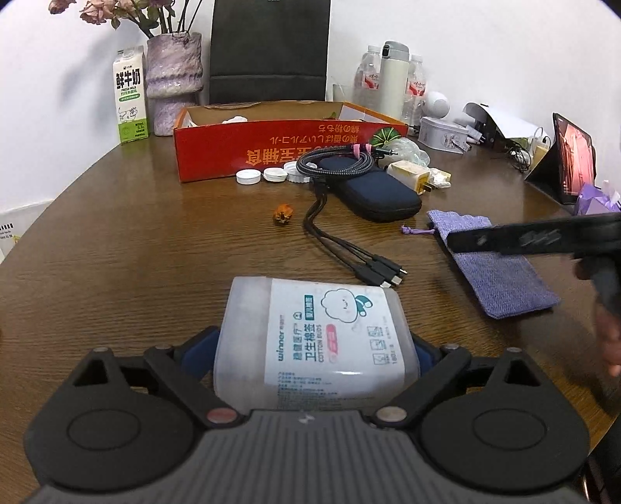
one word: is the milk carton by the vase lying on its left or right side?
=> Neither, it's upright.
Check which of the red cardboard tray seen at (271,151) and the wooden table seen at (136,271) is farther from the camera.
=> the red cardboard tray
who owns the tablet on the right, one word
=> The photo can't show who owns it, so I can't tell.
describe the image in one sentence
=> A black gripper is around a clear, labelled plastic box at the near edge of a wooden table, with cables, a pouch, a red box, a vase of flowers and other clutter further back.
